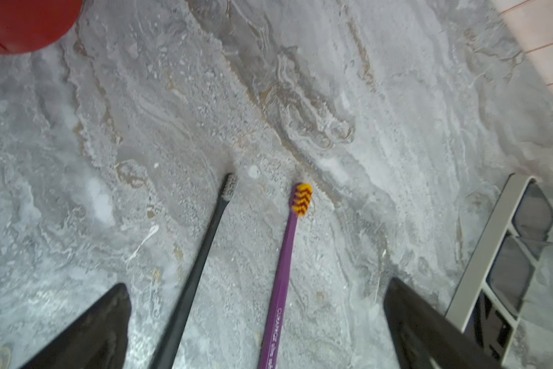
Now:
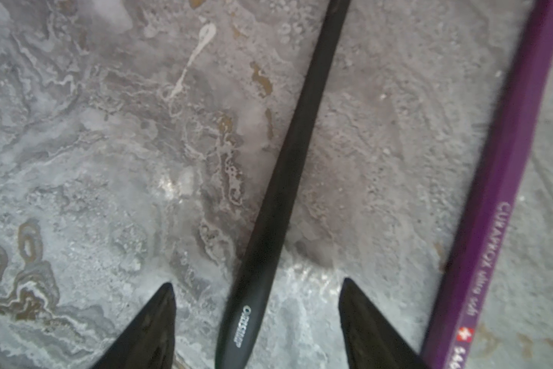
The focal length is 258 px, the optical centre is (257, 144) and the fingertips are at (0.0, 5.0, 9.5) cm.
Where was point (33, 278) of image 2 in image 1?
out of view
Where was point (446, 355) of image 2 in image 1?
out of view
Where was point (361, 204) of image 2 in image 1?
[221, 313]
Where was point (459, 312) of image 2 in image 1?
out of view
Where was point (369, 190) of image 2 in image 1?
[226, 305]
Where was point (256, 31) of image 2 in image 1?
[178, 229]
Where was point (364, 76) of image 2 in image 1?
[225, 250]
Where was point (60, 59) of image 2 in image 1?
[66, 239]
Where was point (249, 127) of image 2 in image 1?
[169, 275]
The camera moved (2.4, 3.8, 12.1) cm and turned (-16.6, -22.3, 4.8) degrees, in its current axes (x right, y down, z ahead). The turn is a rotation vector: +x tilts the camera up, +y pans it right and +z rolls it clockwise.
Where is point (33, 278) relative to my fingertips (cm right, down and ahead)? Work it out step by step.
Same point in image 1: out of view, so can't triangulate
Estimated depth ≈ 11.0 cm
Right of the camera ≈ -9.6 cm
Down from the camera ≈ 5.4 cm
From the fingertips = (right, down, depth) - fingertips = (-9.6, 5.4, 11.0) - (0.0, 5.0, 9.5) = (-9.6, 0.4, 1.5) cm
Between the fingers? no
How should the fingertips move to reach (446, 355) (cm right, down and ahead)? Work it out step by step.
Same point in image 1: out of view, so can't triangulate
Estimated depth ≈ 10.2 cm
Right of the camera ≈ 7.6 cm
Down from the camera ≈ 7.8 cm
From the fingertips = (right, down, depth) - fingertips = (7.6, 7.8, 10.2) - (0.0, 5.0, 9.5) = (7.6, 2.8, 0.7) cm
Between the fingers? no
